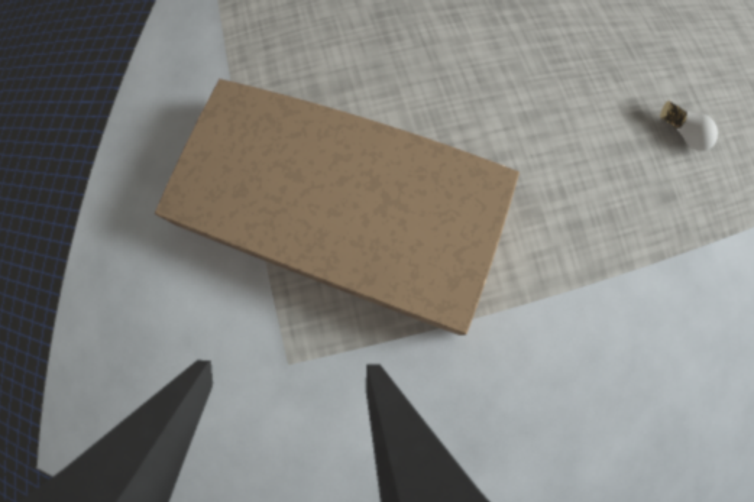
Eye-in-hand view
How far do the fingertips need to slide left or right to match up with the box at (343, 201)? 2.0 cm to the right
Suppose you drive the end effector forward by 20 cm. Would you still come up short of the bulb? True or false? False
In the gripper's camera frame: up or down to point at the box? Up
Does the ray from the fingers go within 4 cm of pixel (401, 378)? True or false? False
